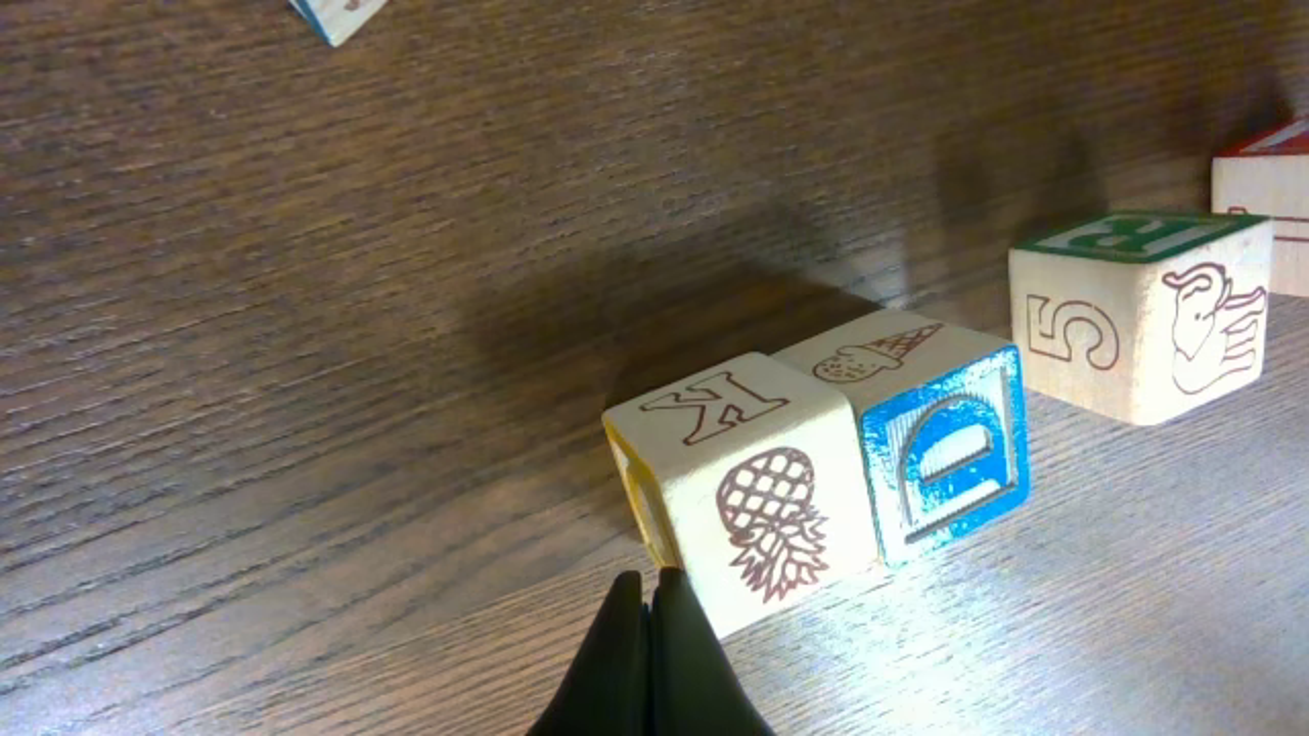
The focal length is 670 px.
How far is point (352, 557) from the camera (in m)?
0.107
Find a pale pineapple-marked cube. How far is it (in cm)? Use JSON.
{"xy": [733, 442], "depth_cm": 9.2}
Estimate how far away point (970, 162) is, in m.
0.126
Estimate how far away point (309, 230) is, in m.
0.093
